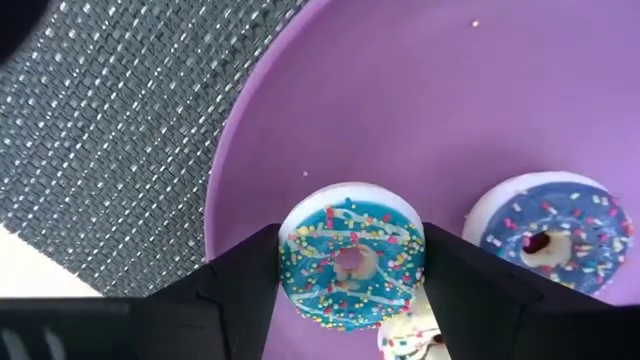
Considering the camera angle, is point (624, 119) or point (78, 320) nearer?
point (78, 320)

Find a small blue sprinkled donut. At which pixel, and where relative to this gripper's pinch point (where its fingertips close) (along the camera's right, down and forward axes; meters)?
(349,262), offset (-0.002, 0.006, -0.009)

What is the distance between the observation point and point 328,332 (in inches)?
5.10

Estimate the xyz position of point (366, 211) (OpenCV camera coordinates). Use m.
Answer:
(0.013, 0.008, 0.092)

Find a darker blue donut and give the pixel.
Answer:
(546,232)

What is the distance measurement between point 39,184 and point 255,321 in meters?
0.11

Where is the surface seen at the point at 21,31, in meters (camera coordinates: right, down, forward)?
(-0.099, -0.050, 0.106)

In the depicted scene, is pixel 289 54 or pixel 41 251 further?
pixel 41 251

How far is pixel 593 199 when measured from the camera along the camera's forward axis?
0.323ft

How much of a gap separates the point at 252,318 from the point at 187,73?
0.267 feet

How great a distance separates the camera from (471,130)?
0.10m

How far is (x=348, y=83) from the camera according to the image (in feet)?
0.31

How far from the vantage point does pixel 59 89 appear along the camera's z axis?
11.2 centimetres

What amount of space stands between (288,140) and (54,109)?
87 millimetres

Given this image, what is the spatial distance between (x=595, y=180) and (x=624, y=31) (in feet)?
0.15

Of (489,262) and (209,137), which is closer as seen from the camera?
(489,262)

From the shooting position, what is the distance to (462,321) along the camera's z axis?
78mm

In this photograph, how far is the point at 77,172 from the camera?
0.401ft

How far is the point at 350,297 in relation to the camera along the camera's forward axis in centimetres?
10.4
